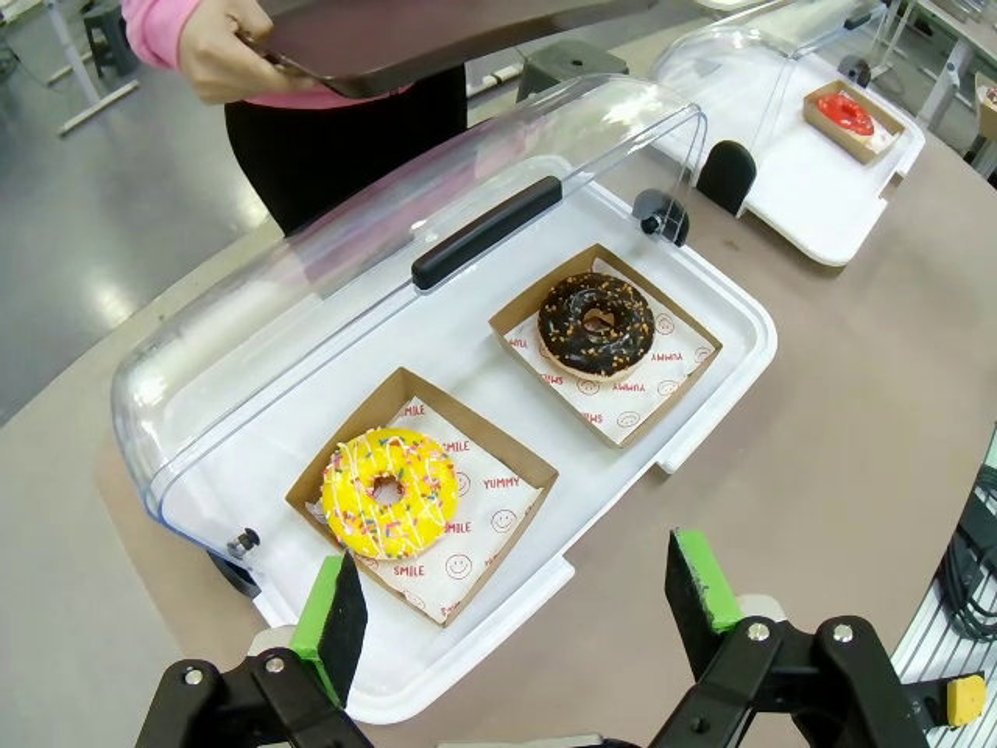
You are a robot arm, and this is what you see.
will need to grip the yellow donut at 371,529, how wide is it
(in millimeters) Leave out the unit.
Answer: 91
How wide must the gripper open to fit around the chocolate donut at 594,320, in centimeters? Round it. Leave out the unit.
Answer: 9
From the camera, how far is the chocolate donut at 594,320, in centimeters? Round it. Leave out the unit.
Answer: 44
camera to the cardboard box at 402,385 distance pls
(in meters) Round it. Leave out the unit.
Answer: 0.41
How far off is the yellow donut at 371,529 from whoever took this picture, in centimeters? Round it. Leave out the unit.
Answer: 35
